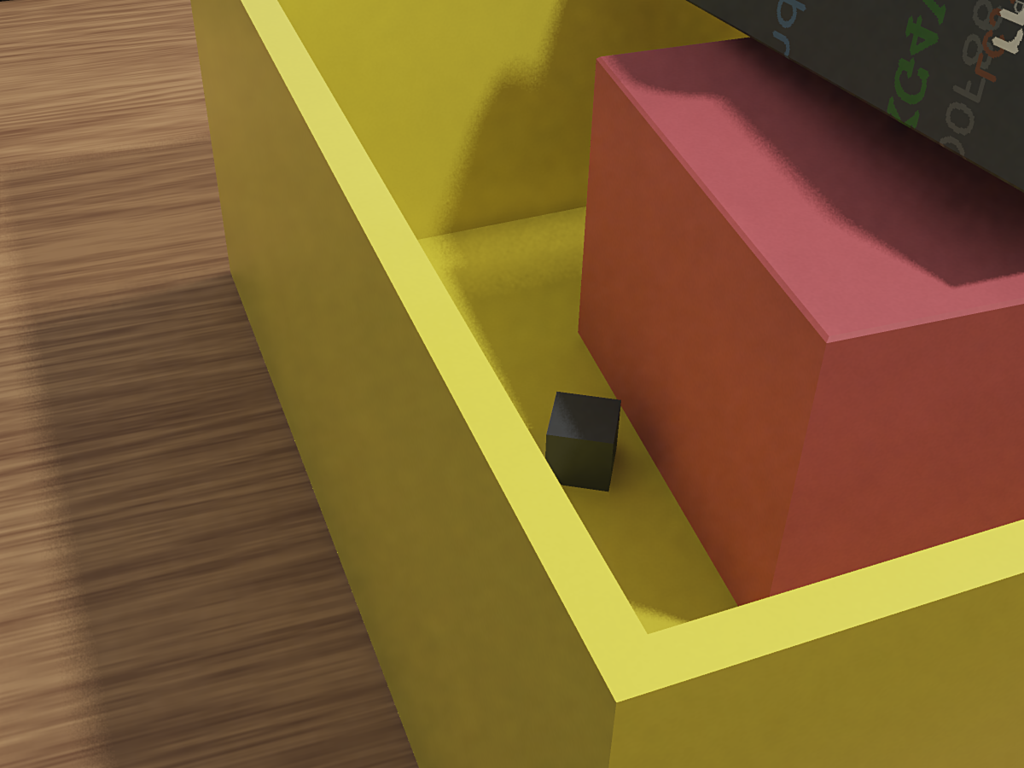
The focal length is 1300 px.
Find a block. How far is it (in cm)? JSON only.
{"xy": [583, 440], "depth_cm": 31.2}
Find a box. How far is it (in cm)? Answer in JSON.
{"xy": [801, 314], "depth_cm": 23.8}
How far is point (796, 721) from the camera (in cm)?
15.0
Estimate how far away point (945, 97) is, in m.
0.244
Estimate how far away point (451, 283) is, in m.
0.387
